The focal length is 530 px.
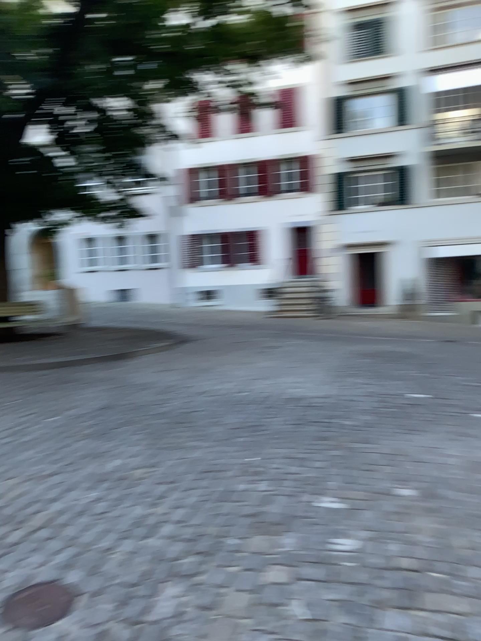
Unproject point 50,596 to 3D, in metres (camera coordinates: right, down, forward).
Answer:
(-0.78, 1.17, 2.20)

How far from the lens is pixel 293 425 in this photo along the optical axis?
4.59 m

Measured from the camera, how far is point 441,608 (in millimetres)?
2080

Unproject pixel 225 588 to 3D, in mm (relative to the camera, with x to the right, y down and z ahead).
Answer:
(-59, 1157, 2232)

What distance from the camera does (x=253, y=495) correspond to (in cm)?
314

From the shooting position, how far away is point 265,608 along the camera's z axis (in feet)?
6.88

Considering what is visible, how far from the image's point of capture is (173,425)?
466 cm

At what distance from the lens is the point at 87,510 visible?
117 inches

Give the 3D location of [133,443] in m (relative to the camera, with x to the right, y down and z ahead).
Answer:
(-0.84, 1.02, 4.18)

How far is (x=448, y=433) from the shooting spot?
4.34m

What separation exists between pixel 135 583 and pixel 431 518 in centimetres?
157

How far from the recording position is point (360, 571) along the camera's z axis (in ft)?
7.66

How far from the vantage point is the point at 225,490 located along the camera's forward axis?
322 centimetres

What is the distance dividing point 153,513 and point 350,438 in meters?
1.88

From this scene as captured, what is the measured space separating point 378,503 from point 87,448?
2220mm
